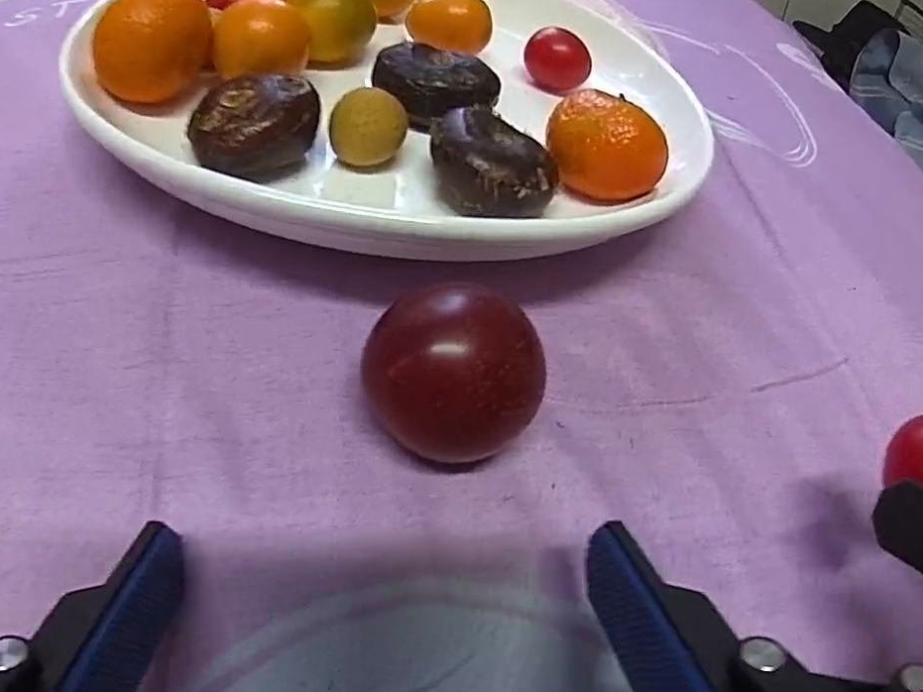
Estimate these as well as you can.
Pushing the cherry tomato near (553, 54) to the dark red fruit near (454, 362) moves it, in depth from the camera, closer
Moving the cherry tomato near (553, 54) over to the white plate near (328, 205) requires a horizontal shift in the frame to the left.
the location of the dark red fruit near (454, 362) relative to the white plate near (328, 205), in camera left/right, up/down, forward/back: 2.6 centimetres right, 3.6 centimetres down and 1.4 centimetres back
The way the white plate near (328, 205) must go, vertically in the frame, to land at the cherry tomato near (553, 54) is up.
